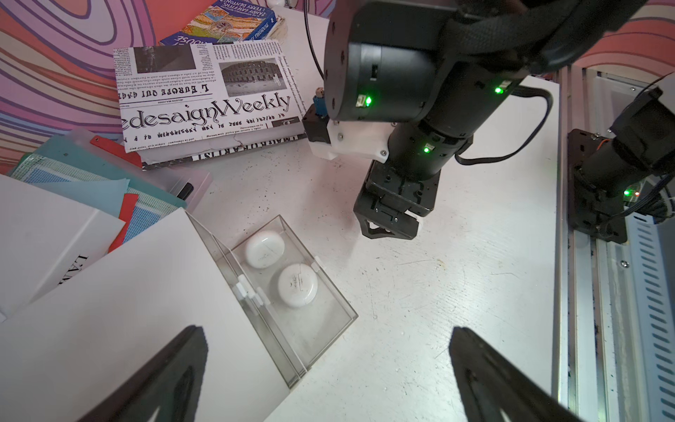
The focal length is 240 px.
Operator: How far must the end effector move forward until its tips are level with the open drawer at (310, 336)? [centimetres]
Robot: 12.4
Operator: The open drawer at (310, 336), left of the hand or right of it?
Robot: left
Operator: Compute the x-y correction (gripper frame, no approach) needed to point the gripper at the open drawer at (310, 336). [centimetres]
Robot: left by 3.3 and down by 16.9
